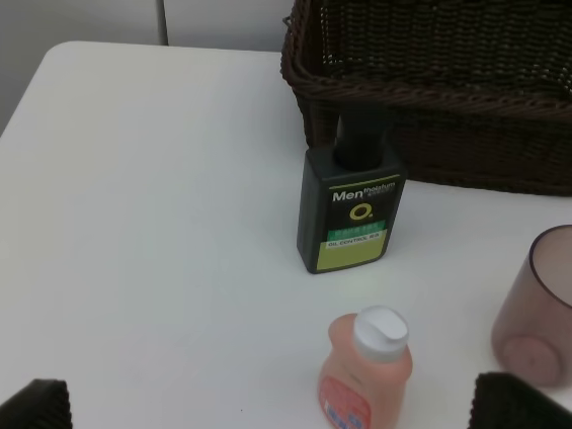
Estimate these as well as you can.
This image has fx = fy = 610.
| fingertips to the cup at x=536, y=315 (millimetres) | 338 |
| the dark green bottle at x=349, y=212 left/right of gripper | right |
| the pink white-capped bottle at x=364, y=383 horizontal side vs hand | right |
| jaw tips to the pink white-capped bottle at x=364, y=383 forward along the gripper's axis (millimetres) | 215 |
